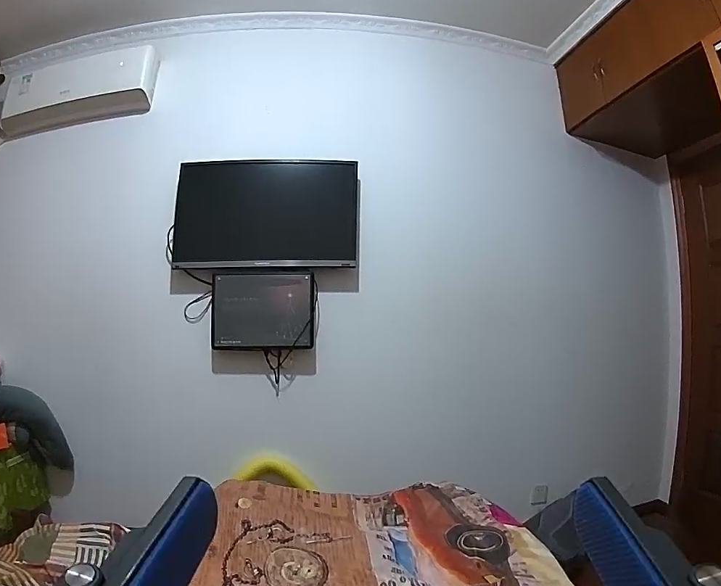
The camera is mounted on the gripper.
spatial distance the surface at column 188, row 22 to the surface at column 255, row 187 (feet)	3.4
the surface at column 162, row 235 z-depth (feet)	5.6
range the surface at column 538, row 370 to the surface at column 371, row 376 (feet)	2.5
